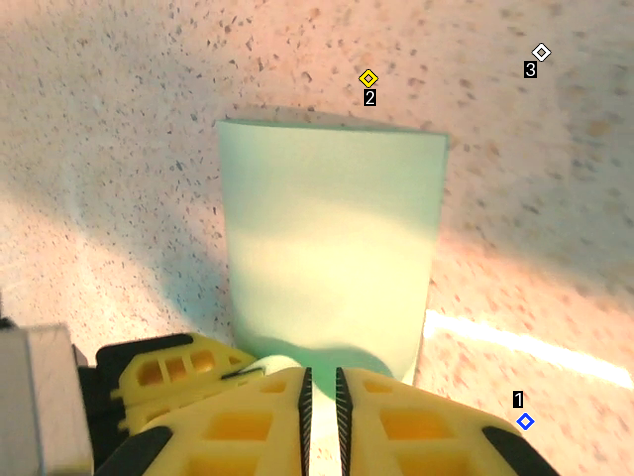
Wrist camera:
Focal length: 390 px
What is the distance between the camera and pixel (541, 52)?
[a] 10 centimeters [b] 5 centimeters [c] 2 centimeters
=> [a] 10 centimeters
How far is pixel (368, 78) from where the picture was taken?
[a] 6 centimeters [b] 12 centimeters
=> [b] 12 centimeters
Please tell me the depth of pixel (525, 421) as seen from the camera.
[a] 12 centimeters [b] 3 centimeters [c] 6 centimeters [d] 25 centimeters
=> [a] 12 centimeters
